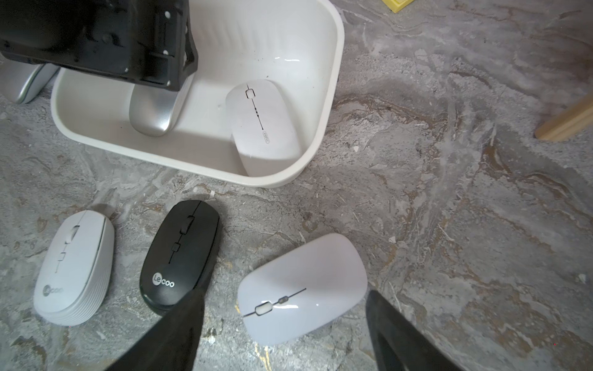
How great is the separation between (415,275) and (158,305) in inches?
8.70

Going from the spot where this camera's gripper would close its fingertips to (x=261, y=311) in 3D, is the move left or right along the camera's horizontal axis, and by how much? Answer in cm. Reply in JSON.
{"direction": "left", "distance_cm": 1.9}

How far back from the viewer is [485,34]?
22.2cm

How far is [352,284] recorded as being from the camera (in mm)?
169

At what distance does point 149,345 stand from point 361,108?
23.3 cm

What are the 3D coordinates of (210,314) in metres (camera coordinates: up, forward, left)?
(-0.115, 0.194, 0.069)

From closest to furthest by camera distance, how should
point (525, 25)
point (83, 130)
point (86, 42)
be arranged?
point (86, 42)
point (83, 130)
point (525, 25)

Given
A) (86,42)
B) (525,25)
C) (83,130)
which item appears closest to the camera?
(86,42)

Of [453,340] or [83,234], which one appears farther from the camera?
[83,234]

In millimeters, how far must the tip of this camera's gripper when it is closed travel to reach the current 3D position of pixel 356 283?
98

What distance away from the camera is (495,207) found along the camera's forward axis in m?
0.18

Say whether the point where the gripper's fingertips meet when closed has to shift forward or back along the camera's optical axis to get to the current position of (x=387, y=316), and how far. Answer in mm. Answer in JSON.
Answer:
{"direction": "back", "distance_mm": 20}

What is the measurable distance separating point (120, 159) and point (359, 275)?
11.09 inches

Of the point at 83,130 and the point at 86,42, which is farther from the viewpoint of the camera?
the point at 83,130

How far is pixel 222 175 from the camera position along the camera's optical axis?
0.15 m

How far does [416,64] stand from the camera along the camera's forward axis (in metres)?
0.22

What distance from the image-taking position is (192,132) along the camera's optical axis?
0.24 m

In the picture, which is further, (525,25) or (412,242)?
(525,25)

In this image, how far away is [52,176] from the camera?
0.819 feet

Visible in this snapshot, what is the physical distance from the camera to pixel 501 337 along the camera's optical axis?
0.17 m

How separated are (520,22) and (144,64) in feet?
1.19

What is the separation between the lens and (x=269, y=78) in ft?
0.79

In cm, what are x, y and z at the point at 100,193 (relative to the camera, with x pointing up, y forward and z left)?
(-1.2, 23.7, 21.0)

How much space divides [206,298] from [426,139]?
0.26 metres

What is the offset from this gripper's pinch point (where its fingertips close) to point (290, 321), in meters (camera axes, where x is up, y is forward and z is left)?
(-0.053, 0.070, -0.004)

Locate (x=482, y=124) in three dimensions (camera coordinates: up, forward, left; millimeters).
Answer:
(53, 202, -194)

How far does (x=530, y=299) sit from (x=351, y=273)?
0.14 m
